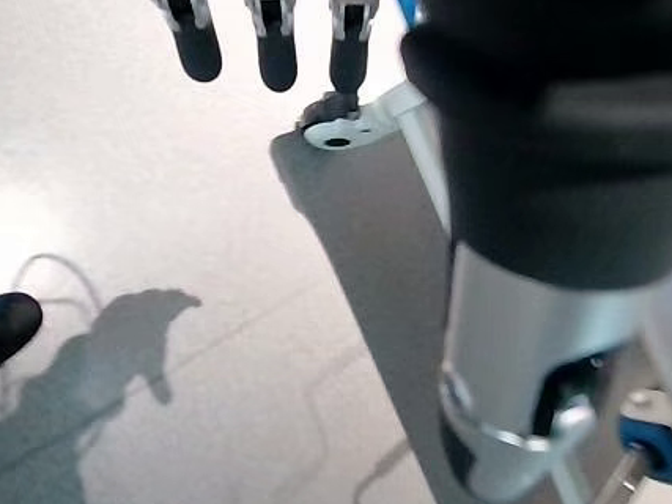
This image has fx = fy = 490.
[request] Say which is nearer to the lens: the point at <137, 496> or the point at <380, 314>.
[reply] the point at <137, 496>
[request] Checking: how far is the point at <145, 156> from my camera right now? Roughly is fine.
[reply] roughly 63 cm
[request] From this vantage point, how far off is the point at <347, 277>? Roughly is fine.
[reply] roughly 71 cm
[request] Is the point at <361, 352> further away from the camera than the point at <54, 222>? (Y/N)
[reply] Y
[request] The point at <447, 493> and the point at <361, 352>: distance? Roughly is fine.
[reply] roughly 25 cm
